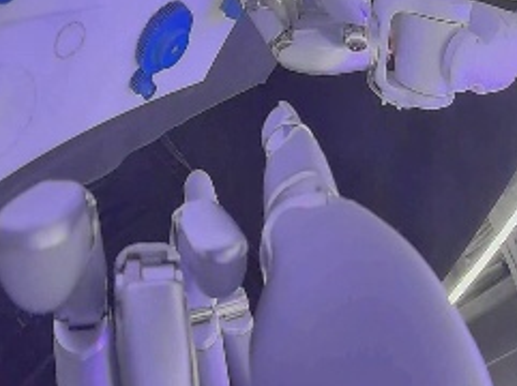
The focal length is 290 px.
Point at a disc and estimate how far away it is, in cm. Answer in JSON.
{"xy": [164, 41], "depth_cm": 21.6}
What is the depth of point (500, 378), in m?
2.091
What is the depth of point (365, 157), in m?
1.061
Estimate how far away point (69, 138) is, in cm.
20.6
